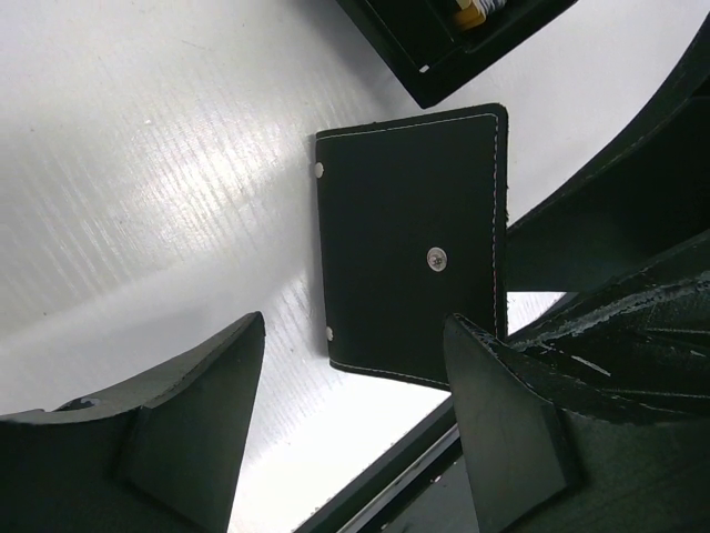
the spot at pixel (322, 295) depth: 20.0 cm.
camera-to-spot at pixel (50, 369) distance: 15.0 cm.
the spot at pixel (294, 332) camera depth: 19.4 cm.
the spot at pixel (101, 104) observed depth: 14.6 cm.
depth reading for the spot at pixel (417, 134): 15.4 cm.
the spot at pixel (594, 198)–the spot at pixel (232, 372) distance: 11.9 cm.
range to the spot at pixel (594, 198): 13.5 cm.
depth reading for the spot at pixel (232, 372): 11.5 cm.
